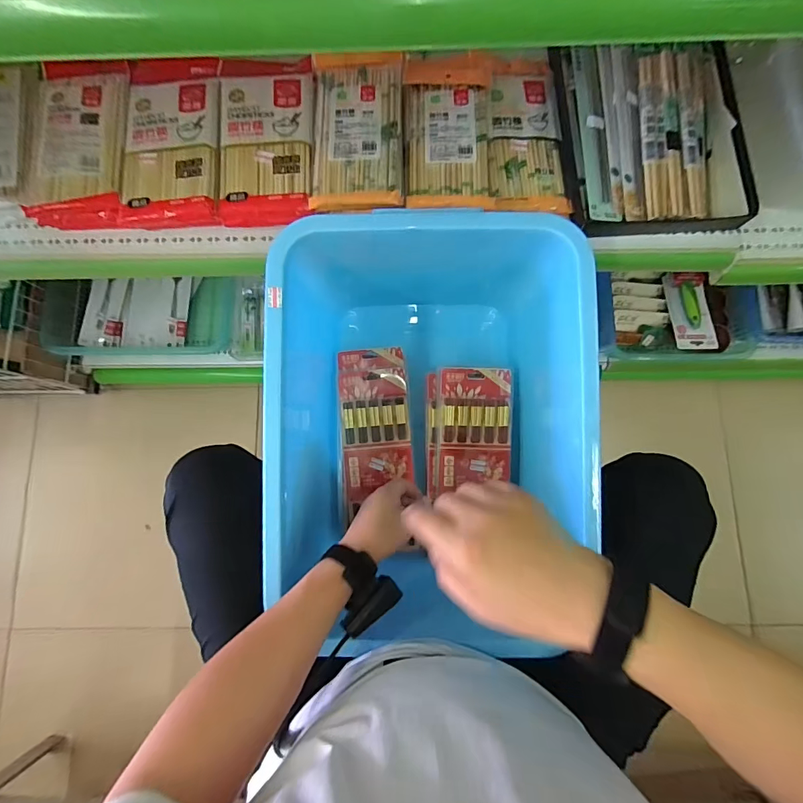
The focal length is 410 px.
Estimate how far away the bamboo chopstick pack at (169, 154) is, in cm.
55.3
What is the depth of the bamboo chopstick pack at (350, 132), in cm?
54.2
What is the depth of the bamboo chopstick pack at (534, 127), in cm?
56.0
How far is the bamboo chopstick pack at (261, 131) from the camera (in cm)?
55.3
